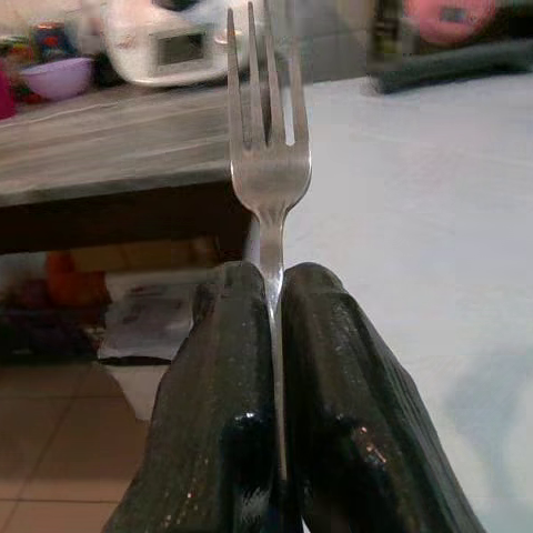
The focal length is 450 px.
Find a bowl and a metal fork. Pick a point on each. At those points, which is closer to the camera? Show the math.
Bowl: at (58, 80), depth ≈ 88.5 cm
Metal fork: at (270, 169), depth ≈ 12.2 cm
Depths: 12.2 < 88.5
Closer: metal fork
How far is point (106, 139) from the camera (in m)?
0.571
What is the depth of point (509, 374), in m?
0.165
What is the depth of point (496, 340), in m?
0.181
